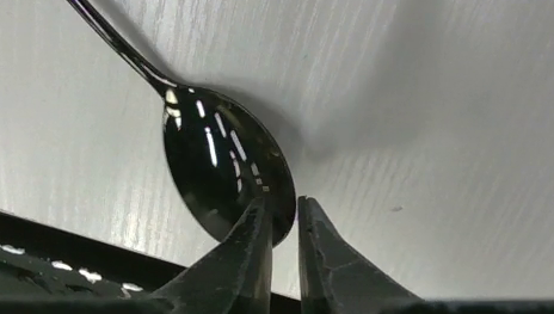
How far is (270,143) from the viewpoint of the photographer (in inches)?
6.26

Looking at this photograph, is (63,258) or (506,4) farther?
(63,258)

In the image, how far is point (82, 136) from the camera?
17.6 centimetres

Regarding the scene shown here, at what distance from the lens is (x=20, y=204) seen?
0.197m

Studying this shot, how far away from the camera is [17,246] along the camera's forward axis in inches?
8.20

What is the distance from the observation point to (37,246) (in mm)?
208

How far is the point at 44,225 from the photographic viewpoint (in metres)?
0.202

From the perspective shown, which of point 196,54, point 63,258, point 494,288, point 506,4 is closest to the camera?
point 506,4

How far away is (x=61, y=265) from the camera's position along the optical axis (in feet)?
0.686

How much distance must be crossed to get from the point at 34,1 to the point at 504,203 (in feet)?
0.515

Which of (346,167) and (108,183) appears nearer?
(346,167)

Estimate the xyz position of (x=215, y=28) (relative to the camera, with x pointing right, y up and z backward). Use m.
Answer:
(-0.018, 0.037, -0.148)

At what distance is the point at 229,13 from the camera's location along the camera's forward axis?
14.6 centimetres

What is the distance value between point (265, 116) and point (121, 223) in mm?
74

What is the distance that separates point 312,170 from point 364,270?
0.256 feet

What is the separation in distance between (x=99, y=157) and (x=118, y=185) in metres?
0.012

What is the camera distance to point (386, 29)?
140mm

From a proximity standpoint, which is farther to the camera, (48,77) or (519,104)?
(48,77)

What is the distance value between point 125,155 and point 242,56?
0.057 metres

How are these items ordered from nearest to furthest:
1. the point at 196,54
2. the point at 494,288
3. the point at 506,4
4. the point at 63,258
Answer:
1. the point at 506,4
2. the point at 196,54
3. the point at 494,288
4. the point at 63,258

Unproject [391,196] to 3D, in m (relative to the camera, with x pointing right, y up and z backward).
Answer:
(0.037, -0.013, -0.167)

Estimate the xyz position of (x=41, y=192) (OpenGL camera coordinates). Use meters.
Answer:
(-0.087, -0.013, -0.193)

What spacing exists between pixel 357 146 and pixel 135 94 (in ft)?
0.236
